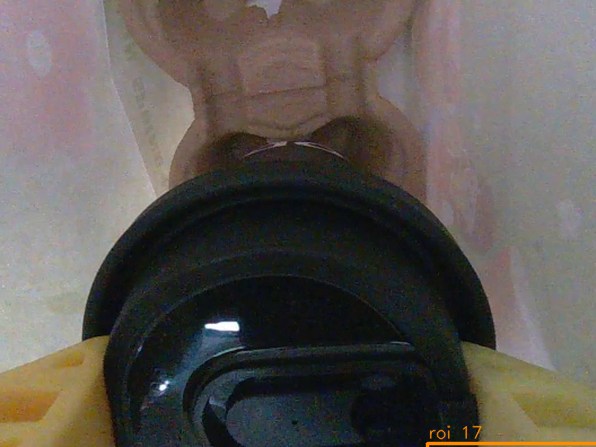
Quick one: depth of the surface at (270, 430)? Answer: From the viewpoint of this photo, the surface at (270, 430) is 8.1 cm away.
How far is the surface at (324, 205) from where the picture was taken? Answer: Judging by eye, the surface at (324, 205) is 8.1 cm from the camera.
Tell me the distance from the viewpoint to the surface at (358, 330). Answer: The photo places the surface at (358, 330) at a depth of 7.3 cm.
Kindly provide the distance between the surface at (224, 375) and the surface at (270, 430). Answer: As the crow flies, the surface at (224, 375) to the surface at (270, 430) is 1.5 cm.
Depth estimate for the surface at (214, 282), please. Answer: From the lens, the surface at (214, 282) is about 7.2 cm away.
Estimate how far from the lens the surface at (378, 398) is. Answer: The distance from the camera to the surface at (378, 398) is 7.6 cm.
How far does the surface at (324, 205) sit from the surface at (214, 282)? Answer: The direct distance between the surface at (214, 282) and the surface at (324, 205) works out to 2.4 cm.
